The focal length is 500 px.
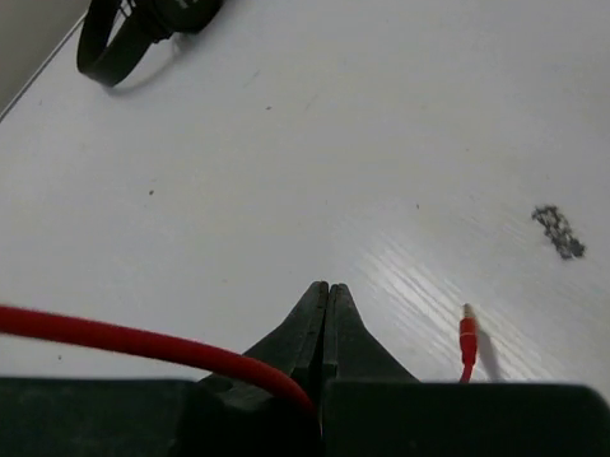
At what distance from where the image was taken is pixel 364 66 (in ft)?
1.007

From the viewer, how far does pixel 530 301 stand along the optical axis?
0.200 m

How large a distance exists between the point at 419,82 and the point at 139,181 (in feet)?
0.720

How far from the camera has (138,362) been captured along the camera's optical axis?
308 millimetres

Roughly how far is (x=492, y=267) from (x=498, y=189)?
0.039 m

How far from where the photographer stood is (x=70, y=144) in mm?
464

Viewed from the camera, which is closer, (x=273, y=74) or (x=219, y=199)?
(x=219, y=199)

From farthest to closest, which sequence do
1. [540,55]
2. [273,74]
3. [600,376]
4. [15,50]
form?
1. [15,50]
2. [273,74]
3. [540,55]
4. [600,376]

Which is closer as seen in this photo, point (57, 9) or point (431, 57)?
point (431, 57)

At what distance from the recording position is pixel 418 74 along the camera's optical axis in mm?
281

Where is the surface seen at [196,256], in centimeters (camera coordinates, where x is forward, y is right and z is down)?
(31.7, -6.7, 1.7)

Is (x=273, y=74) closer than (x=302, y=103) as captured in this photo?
No

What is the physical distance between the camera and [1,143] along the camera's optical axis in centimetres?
54.2

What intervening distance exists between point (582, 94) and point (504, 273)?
0.308 ft

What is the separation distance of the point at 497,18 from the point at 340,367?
252mm

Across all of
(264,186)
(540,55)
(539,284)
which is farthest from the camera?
(264,186)

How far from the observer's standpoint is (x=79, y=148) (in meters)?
0.452

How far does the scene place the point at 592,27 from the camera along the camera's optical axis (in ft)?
0.768

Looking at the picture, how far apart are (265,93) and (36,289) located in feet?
0.758

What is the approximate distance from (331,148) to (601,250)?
156mm

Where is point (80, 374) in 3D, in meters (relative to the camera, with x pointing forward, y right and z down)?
(0.330, -0.143, 0.094)

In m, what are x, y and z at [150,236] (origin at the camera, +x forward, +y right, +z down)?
(0.350, -0.104, 0.005)

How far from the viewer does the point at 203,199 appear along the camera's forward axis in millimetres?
336
